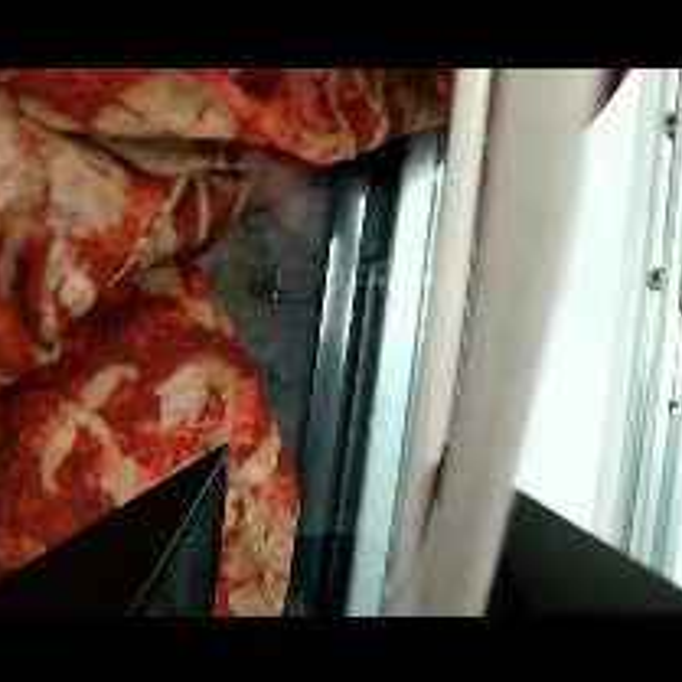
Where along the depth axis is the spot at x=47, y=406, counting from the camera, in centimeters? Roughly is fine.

25 cm

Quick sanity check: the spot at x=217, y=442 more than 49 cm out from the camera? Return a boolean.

false

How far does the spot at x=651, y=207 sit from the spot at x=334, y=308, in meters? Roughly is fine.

0.14 m

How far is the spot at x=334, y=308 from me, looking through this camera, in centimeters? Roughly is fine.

32 cm

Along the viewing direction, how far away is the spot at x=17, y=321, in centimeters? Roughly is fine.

21 cm

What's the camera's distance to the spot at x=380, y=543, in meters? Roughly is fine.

0.32 m

